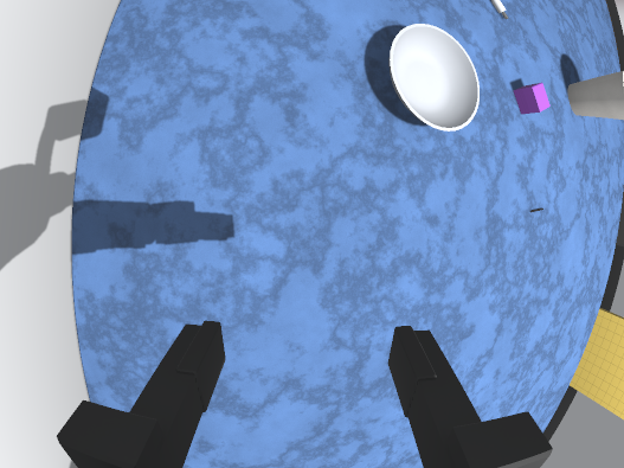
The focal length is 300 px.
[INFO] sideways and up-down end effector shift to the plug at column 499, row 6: 23.8 centimetres to the right, then 28.7 centimetres up
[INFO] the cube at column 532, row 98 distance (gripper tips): 37.2 centimetres
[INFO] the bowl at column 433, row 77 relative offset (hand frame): 11.9 centimetres to the right, then 15.1 centimetres up, then 19.2 centimetres forward
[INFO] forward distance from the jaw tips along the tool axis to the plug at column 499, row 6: 23.5 centimetres
